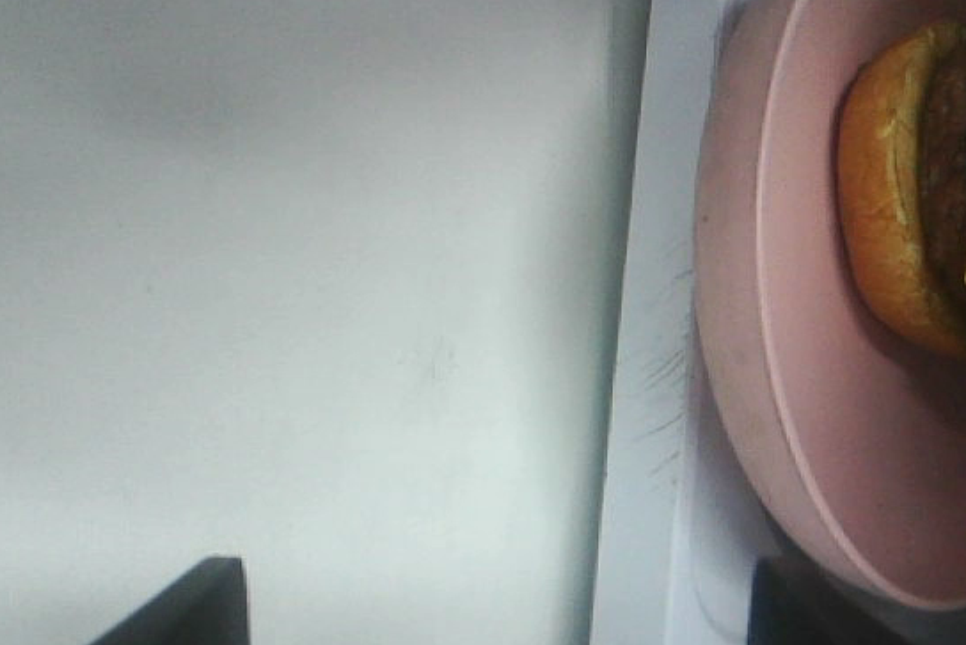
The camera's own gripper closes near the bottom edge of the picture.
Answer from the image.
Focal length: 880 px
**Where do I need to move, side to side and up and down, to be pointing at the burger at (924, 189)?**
right 13.0 centimetres / up 3.2 centimetres

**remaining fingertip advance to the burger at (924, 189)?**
16.8 centimetres

